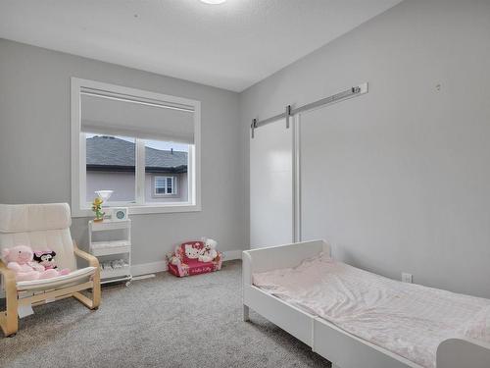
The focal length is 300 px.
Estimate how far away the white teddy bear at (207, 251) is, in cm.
390.0
